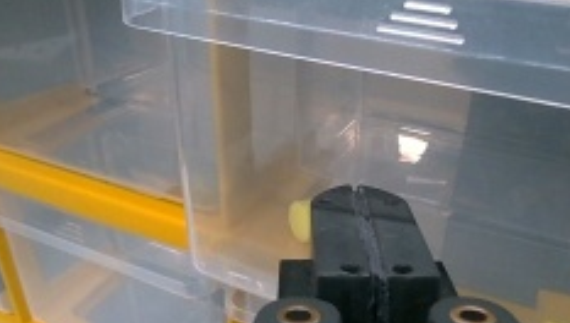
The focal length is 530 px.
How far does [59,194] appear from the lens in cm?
19.1

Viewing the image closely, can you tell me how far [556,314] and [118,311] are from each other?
0.556 ft

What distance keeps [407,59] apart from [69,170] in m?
0.151

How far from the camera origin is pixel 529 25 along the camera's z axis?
6.9 centimetres

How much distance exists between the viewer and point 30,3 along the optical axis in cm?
16.9

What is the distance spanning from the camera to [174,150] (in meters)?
0.166

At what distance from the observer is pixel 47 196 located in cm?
19.5

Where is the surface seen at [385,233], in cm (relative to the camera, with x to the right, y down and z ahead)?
(1.8, 1.3, 9.4)

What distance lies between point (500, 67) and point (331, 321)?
1.63 inches

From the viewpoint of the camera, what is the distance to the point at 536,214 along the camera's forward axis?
11.0cm

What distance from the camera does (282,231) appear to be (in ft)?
0.515

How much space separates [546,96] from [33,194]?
182mm

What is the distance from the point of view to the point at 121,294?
215 millimetres

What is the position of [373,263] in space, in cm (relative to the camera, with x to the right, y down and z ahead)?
(1.4, 1.7, 8.5)

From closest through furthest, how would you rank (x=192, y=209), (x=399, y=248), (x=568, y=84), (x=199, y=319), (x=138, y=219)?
1. (x=568, y=84)
2. (x=399, y=248)
3. (x=192, y=209)
4. (x=138, y=219)
5. (x=199, y=319)

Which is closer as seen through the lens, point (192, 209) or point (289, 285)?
point (289, 285)
